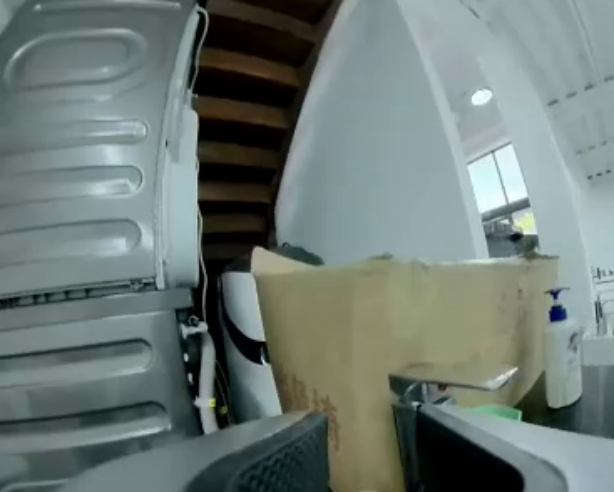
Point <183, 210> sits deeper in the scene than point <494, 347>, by 22.5 cm.
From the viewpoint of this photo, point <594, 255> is 306.2 cm away.
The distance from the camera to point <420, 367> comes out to 19.9 cm.
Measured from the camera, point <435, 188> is 81.1 cm away.
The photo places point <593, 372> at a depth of 26.4 cm.
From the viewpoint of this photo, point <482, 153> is 392.4 cm away.
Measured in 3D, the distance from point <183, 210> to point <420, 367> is 48.6 cm.
